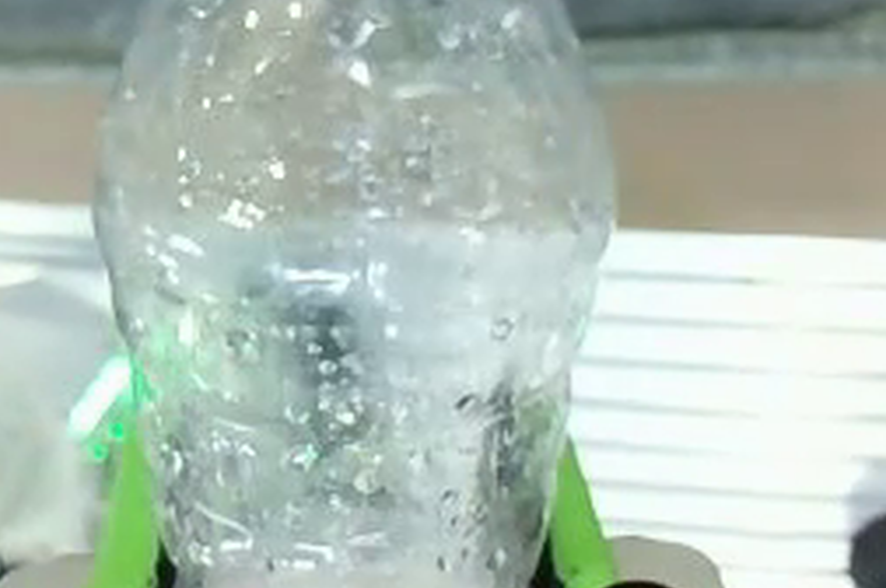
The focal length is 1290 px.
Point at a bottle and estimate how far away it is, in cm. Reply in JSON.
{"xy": [355, 155], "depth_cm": 9.8}
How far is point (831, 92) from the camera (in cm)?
56.2
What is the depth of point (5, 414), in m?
0.77
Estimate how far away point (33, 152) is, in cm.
69.5
